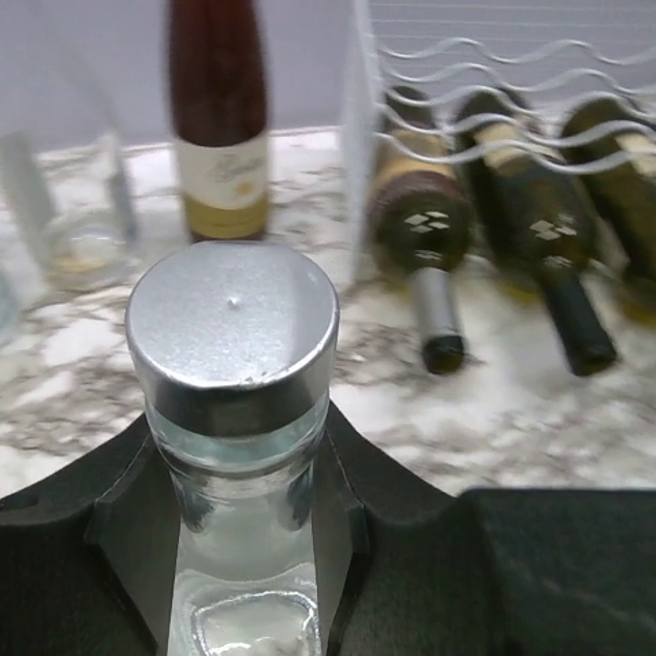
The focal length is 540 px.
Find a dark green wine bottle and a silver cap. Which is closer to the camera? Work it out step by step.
Dark green wine bottle: pixel (652, 205), depth ≈ 38.0 cm
Silver cap: pixel (230, 320), depth ≈ 8.1 cm
Depths: 8.1 < 38.0
Closer to the camera: silver cap
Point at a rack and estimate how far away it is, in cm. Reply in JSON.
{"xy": [566, 53], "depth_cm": 45.7}
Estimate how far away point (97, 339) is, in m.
0.393
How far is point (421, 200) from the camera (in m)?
0.375
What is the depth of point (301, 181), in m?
0.523
